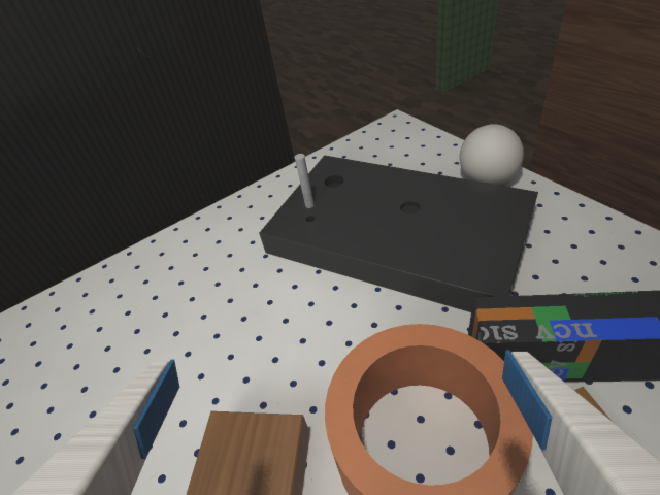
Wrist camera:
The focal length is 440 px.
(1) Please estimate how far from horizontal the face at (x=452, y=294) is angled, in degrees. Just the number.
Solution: 90
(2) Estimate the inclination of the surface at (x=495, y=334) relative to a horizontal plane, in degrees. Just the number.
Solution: 0
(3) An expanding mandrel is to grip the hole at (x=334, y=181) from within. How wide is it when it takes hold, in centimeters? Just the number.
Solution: 1.9
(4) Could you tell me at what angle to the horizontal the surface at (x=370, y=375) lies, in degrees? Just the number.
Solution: 90
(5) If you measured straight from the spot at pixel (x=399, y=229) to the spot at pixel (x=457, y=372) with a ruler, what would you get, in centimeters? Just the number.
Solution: 13.6
